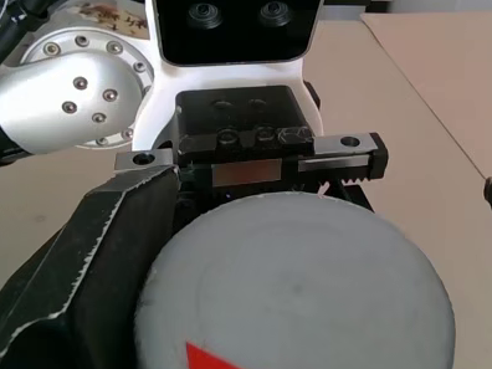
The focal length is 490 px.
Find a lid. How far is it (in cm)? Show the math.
Location: (295, 307)
Opposite edges: (139, 298), (453, 318)
Apparent size = sqrt((453 - 139)^2 + (318 - 298)^2) = 315 px
Real size ≈ 4.7 cm
Depth = focal length * real size / apparent size = 490 * 4.7 / 315 = 7.3 cm
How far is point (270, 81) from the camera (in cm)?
15.3
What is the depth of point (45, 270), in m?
0.061
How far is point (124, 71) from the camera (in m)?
0.203
